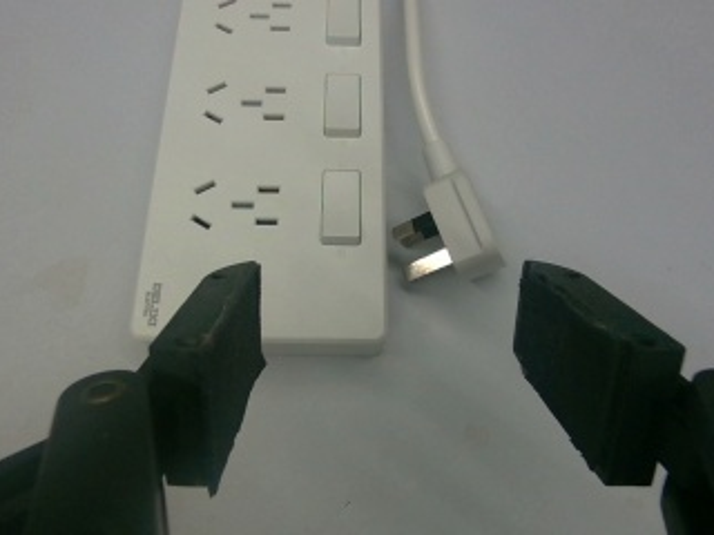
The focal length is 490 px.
If I'm looking through this camera, how far away is point (630, 81)?
Answer:
229mm.
If I'm looking through this camera, how far away is point (454, 92)?
Answer:
223mm.
If I'm looking through this camera, how far away is point (639, 435)?
Answer:
74mm.
If I'm looking through this camera, how far away is point (703, 277)?
Answer:
198mm.
If I'm looking through this camera, how far away is point (152, 157)?
Answer:
208mm.
If I'm looking through this camera, how far away is point (34, 440)?
Answer:
169mm.
What is the distance between the camera and point (346, 306)?
Answer:
163mm.
